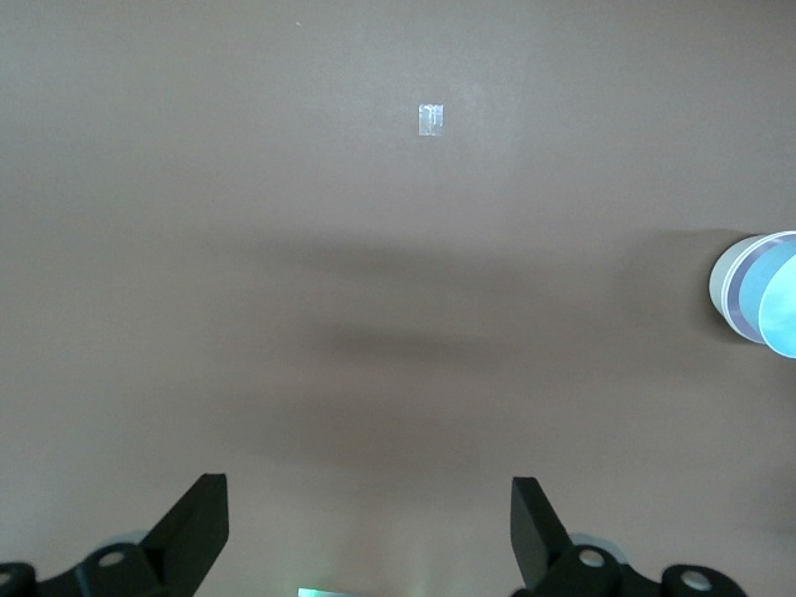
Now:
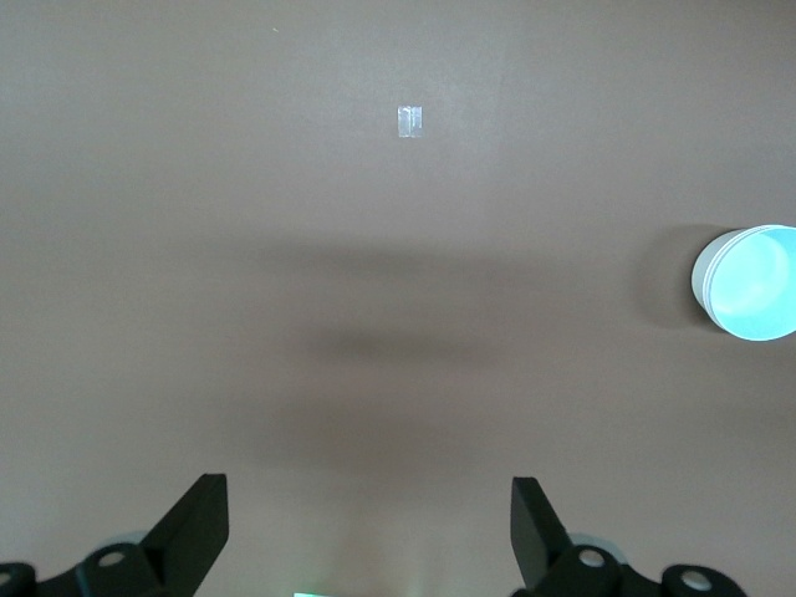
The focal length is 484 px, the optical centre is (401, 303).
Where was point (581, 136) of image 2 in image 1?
[602, 138]
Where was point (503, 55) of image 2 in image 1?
[526, 55]
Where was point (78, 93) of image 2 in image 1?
[99, 83]
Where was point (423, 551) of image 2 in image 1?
[429, 551]
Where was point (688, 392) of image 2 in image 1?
[701, 398]
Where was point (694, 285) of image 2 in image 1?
[712, 290]
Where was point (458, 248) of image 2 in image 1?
[475, 247]
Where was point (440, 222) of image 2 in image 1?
[458, 221]
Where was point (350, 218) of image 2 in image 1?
[367, 214]
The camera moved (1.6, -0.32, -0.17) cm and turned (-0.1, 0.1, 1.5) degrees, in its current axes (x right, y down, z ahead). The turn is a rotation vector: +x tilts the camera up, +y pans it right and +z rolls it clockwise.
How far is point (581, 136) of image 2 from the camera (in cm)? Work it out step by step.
Match in image 1: (602, 138)
Lens distortion: small
With the camera's turn undone = (602, 138) rotated by (0.1, -0.1, -1.5) degrees = (597, 132)
Shift in x = 597 - 581 = 16 px
Pixels from centre = 597 - 401 = 196 px
Depth = (focal length * move right - pixels from centre * move ahead) / shift = (484 * 1.6 - 196 * (-0.17)) / 16 = (774.4 - (-33.32)) / 16 = 807.72 / 16 = 50.5 cm
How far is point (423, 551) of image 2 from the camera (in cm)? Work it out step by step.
Match in image 1: (429, 551)
Lens distortion: small
With the camera's turn undone = (429, 551) rotated by (0.1, -0.1, -1.5) degrees = (435, 549)
Shift in x = 435 - 423 = 12 px
Pixels from centre = 435 - 401 = 34 px
Depth = (focal length * move right - pixels from centre * move ahead) / shift = (484 * 1.6 - 34 * (-0.17)) / 12 = (774.4 - (-5.78)) / 12 = 780.18 / 12 = 65.0 cm
